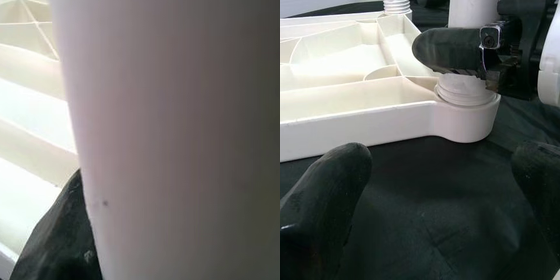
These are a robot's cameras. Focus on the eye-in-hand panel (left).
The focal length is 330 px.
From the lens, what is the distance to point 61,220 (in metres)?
0.065

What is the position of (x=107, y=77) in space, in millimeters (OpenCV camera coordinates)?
(-5, -9, 49)

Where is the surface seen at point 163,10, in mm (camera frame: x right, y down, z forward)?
(3, -16, 40)

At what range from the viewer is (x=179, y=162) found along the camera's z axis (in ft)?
0.163

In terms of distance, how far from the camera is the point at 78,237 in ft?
0.205

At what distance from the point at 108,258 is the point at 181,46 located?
0.132 ft

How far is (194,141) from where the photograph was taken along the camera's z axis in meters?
0.047

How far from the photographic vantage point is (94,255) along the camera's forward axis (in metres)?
0.062

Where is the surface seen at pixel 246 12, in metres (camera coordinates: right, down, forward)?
(0.013, -0.016, 0.039)

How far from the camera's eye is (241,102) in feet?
0.144

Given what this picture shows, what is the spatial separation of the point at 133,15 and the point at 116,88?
1.1 cm

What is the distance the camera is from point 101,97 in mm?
52

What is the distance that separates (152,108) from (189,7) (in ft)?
0.047

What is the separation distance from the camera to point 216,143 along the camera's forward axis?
4.7 cm

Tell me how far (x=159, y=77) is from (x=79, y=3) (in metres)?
0.016

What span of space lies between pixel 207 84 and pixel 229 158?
0.012m

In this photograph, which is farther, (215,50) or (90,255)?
(90,255)

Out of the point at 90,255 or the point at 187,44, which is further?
the point at 90,255

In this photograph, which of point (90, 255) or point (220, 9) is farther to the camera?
point (90, 255)

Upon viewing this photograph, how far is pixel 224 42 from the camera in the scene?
4.1 centimetres
